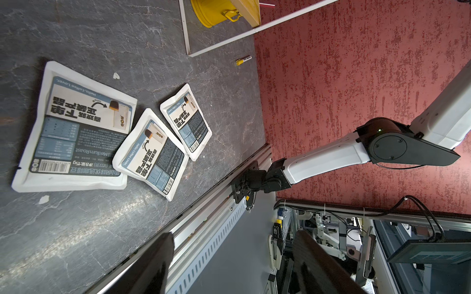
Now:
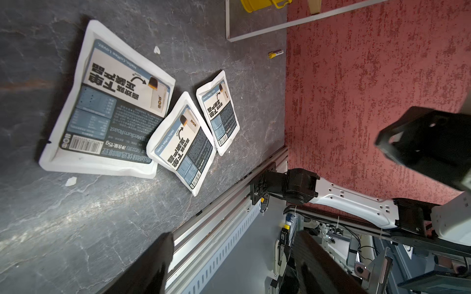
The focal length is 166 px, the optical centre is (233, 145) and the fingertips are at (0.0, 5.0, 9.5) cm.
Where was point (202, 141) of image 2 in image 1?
[171, 150]
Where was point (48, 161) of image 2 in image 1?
[20, 184]
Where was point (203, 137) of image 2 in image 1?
[172, 146]
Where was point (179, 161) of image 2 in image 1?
[148, 171]
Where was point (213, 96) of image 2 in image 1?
[178, 108]
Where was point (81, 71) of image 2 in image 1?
[43, 105]
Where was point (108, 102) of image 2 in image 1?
[71, 127]
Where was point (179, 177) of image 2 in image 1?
[151, 185]
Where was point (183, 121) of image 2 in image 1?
[148, 135]
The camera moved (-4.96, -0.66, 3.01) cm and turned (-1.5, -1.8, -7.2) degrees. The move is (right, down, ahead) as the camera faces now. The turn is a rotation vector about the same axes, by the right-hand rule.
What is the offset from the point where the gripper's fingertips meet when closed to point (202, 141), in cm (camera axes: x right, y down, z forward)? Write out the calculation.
In image 1: (171, 150)
Lens distortion: small
With the camera's turn undone = (171, 150) rotated by (1.5, 1.8, 7.2) degrees = (177, 138)
Shift in x = 177 - 202 = -25 px
Pixels from centre = 177 - 233 = -56 px
Depth = (focal length × move right - pixels from centre × move ahead) / shift = (166 × (-4.96) - (-56) × 3.01) / (-25) = (-823.36 - (-168.56)) / (-25) = -654.8 / (-25) = 26.2 cm
Right of the camera = (x - centre x) × depth / focal length = (202 - 233) × 26.2 / 166 = -4.9 cm
Down from the camera = (y - centre y) × depth / focal length = (141 - 145) × 26.2 / 166 = -0.6 cm
From the fingertips = (right, down, depth) - fingertips = (-4.9, -0.6, 26.2) - (0.0, 5.0, 9.5) = (-4.9, -5.6, 16.7) cm
Between the fingers? no
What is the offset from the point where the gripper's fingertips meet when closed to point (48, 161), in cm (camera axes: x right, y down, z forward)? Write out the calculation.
In image 1: (20, 184)
Lens distortion: small
With the camera's turn undone = (20, 184) rotated by (1.5, 1.8, 7.2) degrees = (31, 153)
Shift in x = 31 - 48 = -17 px
Pixels from centre = 31 - 233 = -202 px
Depth = (focal length × move right - pixels from centre × move ahead) / shift = (166 × (-4.96) - (-202) × 3.01) / (-17) = (-823.36 - (-608.02)) / (-17) = -215.34 / (-17) = 12.7 cm
Right of the camera ≈ -14.3 cm
Down from the camera ≈ 1.1 cm
From the fingertips = (right, down, depth) - fingertips = (-14.3, 1.1, 12.7) - (0.0, 5.0, 9.5) = (-14.3, -3.9, 3.2) cm
Between the fingers? no
